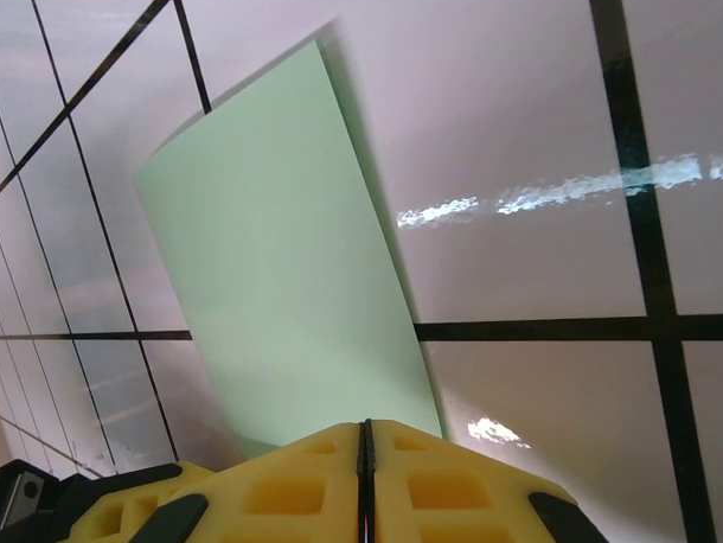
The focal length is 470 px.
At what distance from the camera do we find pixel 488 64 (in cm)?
7.7

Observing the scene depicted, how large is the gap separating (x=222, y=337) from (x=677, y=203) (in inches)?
5.25

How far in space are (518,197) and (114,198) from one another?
165mm

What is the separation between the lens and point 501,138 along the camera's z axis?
0.259 feet

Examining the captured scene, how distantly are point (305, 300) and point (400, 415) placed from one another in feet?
0.124

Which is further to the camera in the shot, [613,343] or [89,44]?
[89,44]

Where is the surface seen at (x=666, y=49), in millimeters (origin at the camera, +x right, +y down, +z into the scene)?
(40, -29, 62)

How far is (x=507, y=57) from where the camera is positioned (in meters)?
0.075

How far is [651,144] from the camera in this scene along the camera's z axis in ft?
0.215

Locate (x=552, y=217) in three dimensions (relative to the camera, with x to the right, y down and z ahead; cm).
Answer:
(3.1, -0.9, 7.7)

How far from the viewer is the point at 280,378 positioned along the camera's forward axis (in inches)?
5.54

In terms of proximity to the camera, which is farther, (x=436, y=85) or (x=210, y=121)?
(x=210, y=121)

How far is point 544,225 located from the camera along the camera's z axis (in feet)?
0.256

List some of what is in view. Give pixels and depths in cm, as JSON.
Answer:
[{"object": "sheet", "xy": [287, 256], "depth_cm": 12.4}]

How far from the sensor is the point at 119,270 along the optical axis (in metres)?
0.201

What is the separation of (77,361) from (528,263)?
28.6 cm

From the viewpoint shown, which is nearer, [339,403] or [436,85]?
[436,85]

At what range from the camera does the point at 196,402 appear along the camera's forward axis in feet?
0.603
